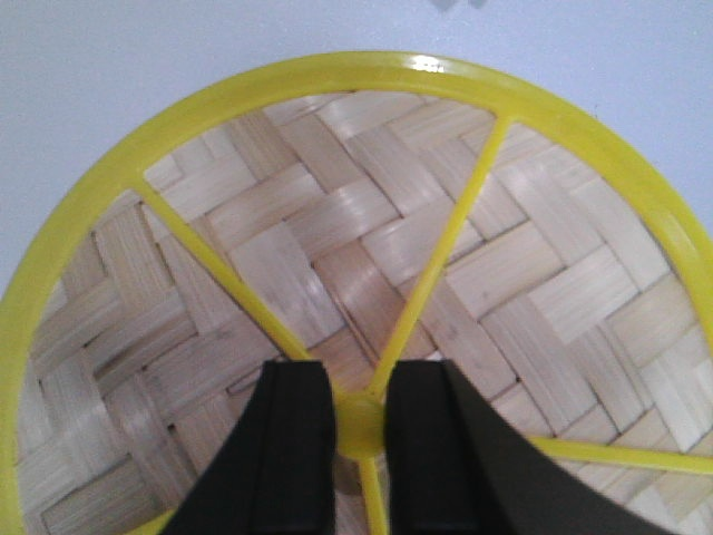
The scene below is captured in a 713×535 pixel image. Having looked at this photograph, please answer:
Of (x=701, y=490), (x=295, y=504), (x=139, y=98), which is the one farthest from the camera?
(x=139, y=98)

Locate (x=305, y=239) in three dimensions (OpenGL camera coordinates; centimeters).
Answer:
(-1.3, 0.4, -14.7)

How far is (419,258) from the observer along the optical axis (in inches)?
5.76

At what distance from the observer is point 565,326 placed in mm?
144

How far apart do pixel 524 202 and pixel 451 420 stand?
82 mm

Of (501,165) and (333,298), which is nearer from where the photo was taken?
(333,298)

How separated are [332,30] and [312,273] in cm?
23.5

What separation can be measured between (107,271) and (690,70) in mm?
332

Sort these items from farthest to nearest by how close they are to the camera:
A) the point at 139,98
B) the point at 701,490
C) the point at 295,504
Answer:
the point at 139,98
the point at 701,490
the point at 295,504

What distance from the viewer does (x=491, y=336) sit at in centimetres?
14.1

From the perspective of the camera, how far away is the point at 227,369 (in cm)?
13.5

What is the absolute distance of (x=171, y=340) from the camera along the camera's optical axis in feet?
0.454

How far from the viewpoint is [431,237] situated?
0.490 feet

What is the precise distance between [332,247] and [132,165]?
0.062 m

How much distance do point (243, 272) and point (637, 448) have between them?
10.7 centimetres

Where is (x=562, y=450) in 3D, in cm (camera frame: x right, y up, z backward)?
(5.0, -4.7, -13.3)

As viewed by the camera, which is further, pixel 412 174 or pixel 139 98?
pixel 139 98

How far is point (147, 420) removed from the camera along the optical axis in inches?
5.23

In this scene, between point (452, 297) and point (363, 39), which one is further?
point (363, 39)

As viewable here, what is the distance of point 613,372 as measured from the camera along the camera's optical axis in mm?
141

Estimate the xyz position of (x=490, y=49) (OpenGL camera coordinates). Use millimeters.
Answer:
(82, 121, -327)

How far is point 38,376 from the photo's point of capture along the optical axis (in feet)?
0.467

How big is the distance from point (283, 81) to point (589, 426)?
12.5 centimetres
